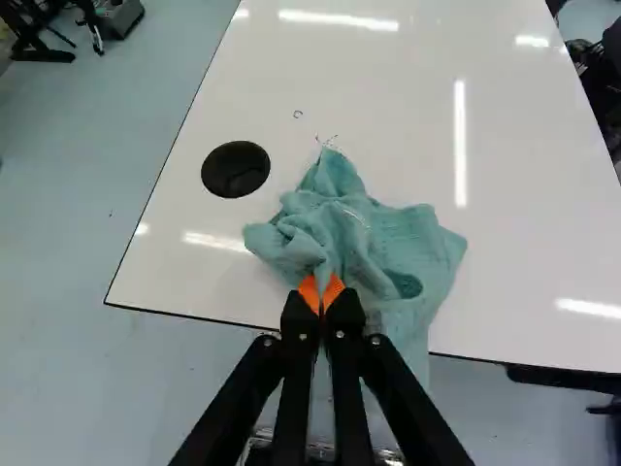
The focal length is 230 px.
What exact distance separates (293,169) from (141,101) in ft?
5.534

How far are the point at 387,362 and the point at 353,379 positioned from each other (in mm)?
19

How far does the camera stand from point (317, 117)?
329 millimetres

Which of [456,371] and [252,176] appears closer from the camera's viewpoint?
[252,176]

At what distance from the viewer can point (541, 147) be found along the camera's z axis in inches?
12.20

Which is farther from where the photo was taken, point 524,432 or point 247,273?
point 524,432

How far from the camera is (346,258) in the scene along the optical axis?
0.179m

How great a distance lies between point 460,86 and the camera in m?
0.348

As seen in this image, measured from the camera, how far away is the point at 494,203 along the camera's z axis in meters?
0.281

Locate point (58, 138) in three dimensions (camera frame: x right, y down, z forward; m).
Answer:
(-1.522, -0.610, 1.286)

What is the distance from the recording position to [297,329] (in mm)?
126

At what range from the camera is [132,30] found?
162.1 centimetres

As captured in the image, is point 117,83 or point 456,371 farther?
point 117,83

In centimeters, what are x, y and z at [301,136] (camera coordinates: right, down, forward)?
(-2.6, -14.7, 31.9)

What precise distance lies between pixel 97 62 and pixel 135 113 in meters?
0.658

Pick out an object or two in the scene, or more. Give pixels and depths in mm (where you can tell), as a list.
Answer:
- black round cap [235, 169]: 299 mm
- towel [388, 243]

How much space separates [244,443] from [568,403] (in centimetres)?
138.5

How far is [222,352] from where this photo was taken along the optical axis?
0.924m
